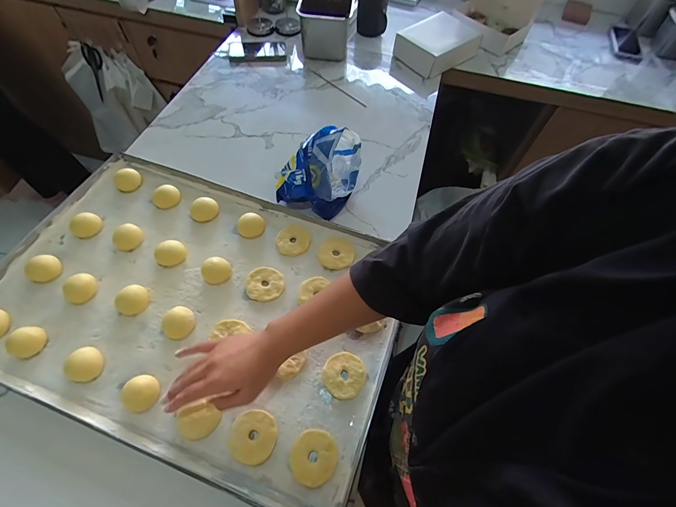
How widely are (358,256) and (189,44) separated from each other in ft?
3.102

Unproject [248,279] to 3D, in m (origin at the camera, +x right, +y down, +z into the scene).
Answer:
(-0.144, 0.042, 0.531)

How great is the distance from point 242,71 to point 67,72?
80.0 cm

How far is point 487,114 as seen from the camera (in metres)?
1.026

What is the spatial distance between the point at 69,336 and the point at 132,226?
7.40 inches

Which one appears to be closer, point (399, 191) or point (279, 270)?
point (279, 270)

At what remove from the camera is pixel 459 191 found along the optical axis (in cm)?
110.4

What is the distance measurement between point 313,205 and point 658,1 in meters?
1.154

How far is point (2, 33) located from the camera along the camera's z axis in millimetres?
1105

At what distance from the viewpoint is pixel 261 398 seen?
45.3 centimetres

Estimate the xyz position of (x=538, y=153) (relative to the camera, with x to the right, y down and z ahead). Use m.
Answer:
(0.600, -0.299, 0.991)

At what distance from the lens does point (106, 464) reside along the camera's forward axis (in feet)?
1.396

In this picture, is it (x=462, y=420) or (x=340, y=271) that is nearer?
(x=462, y=420)

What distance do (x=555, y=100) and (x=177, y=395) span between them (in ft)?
3.521

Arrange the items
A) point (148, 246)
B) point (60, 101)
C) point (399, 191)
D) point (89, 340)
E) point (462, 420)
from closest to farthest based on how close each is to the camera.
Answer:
1. point (462, 420)
2. point (89, 340)
3. point (148, 246)
4. point (399, 191)
5. point (60, 101)

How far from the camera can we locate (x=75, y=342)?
47.9 centimetres

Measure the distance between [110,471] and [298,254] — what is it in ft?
1.261

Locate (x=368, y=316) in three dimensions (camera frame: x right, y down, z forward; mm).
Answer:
(39, 82, 428)

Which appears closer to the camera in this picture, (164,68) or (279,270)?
(279,270)

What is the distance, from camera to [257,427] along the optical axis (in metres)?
0.432

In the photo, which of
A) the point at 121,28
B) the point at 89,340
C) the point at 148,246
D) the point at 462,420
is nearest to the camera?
the point at 462,420

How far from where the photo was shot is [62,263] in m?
0.538

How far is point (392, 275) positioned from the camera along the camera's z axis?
1.269 ft
